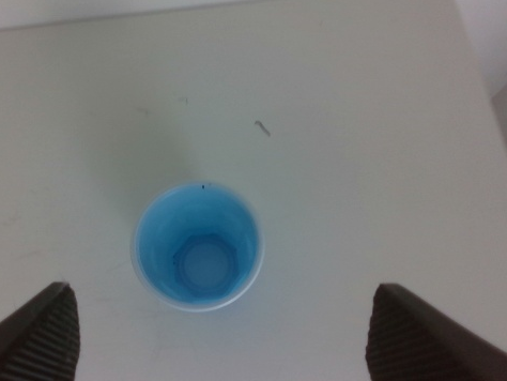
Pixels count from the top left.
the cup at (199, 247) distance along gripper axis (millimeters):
199
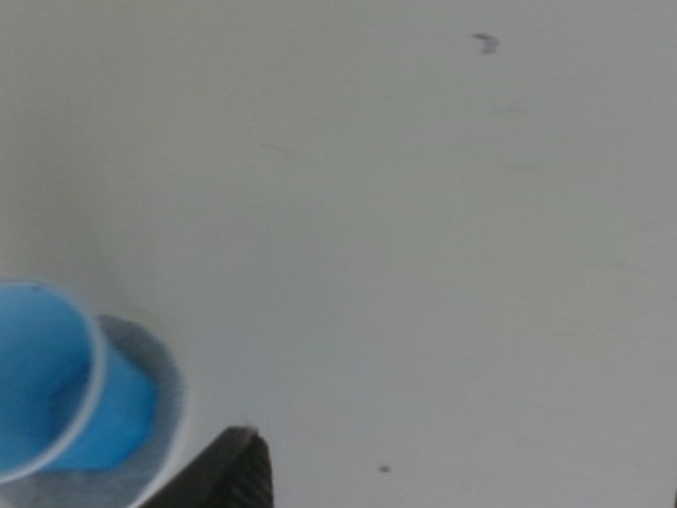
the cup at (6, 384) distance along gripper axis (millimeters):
213
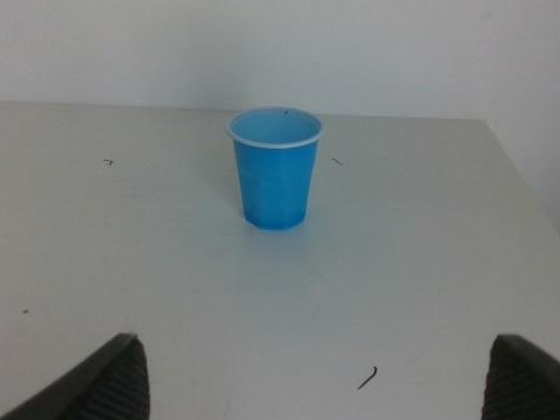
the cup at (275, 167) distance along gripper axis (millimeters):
280
